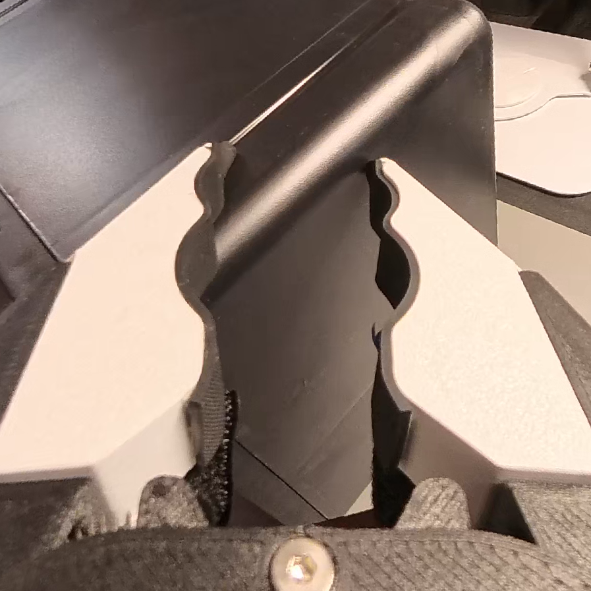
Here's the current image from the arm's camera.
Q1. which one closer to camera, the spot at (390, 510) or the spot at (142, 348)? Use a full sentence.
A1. Of the spot at (390, 510) and the spot at (142, 348), nearest the camera position is the spot at (142, 348).

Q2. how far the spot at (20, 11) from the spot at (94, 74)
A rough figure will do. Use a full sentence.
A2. The actual distance between the spot at (20, 11) and the spot at (94, 74) is close to 11 cm.

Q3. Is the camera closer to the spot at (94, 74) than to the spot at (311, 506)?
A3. yes

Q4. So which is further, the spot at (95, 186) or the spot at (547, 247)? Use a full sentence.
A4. As for the spot at (95, 186) and the spot at (547, 247), the farther away is the spot at (547, 247).

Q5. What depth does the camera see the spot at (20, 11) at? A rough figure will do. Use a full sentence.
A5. The range from the camera to the spot at (20, 11) is 26 cm.

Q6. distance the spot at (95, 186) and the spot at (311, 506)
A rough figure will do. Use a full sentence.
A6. The direct distance between the spot at (95, 186) and the spot at (311, 506) works out to 17 cm.

